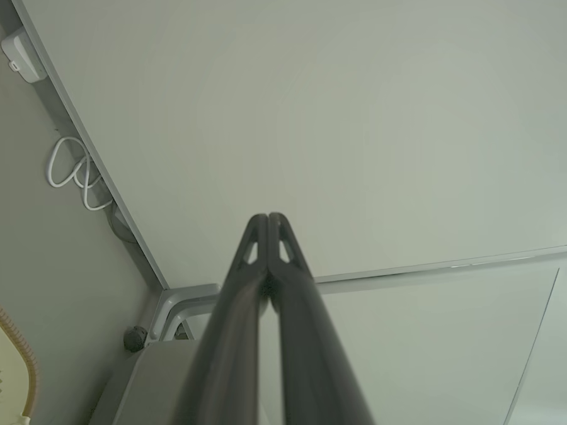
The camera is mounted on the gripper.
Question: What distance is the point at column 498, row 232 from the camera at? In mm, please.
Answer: Around 827 mm.

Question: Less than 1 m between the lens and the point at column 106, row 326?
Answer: Yes.

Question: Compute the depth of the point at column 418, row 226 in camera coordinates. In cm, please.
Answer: The camera is 82.2 cm from the point at column 418, row 226.

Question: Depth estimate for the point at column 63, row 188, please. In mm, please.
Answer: The point at column 63, row 188 sits about 690 mm away.

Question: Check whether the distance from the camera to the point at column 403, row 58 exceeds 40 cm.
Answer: Yes.

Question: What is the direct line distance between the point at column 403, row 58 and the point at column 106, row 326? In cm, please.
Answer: Roughly 92.9 cm in a straight line.

